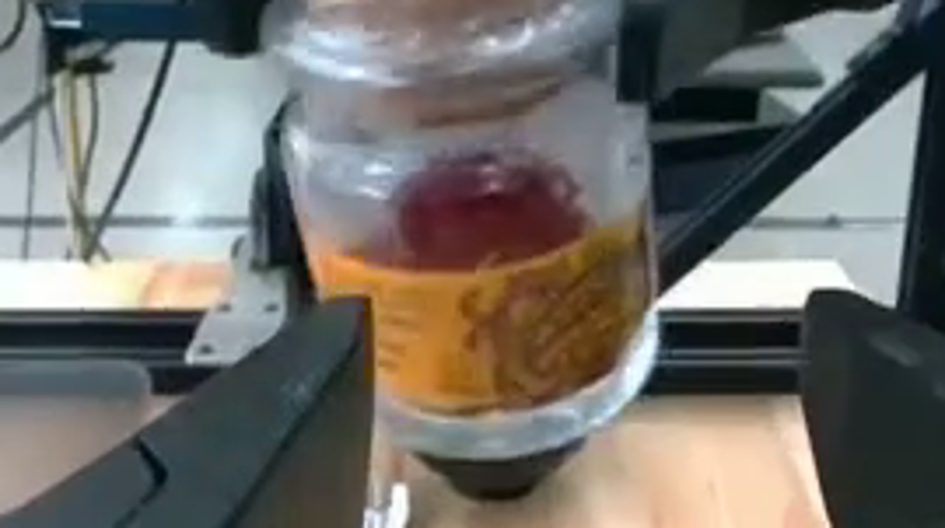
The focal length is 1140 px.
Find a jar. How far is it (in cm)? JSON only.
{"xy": [463, 145], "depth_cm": 11.2}
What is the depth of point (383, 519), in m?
0.555
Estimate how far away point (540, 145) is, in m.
0.113
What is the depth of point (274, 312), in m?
0.731
